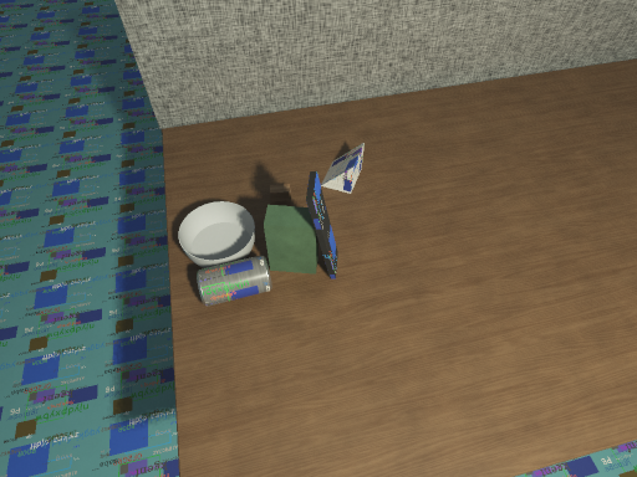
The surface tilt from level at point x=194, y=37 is 90°.
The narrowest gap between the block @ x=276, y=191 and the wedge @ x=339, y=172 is 7 cm.
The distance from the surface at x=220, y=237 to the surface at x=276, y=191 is 15 cm.
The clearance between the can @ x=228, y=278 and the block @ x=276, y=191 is 17 cm.
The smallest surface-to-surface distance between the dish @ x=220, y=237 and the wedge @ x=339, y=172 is 19 cm.
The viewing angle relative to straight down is 37°.
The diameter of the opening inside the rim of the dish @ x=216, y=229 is 14 cm.
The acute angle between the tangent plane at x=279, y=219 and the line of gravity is 88°.
